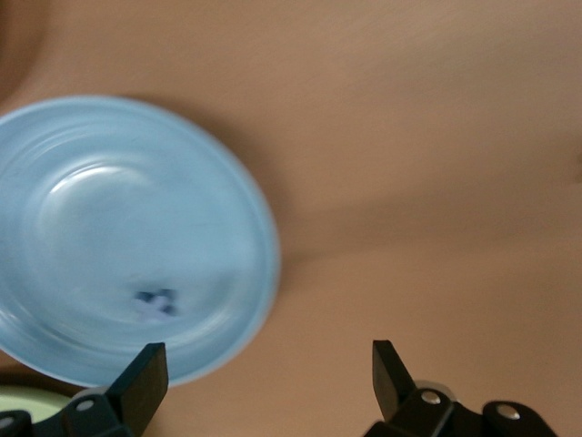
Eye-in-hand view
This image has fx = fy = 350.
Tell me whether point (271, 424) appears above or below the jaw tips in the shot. below
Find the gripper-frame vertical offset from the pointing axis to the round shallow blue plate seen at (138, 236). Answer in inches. 1.6 in up
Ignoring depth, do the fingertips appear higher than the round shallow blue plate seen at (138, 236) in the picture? no
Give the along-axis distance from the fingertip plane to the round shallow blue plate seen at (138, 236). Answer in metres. about 0.077 m
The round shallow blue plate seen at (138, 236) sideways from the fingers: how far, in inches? 3.6 in left
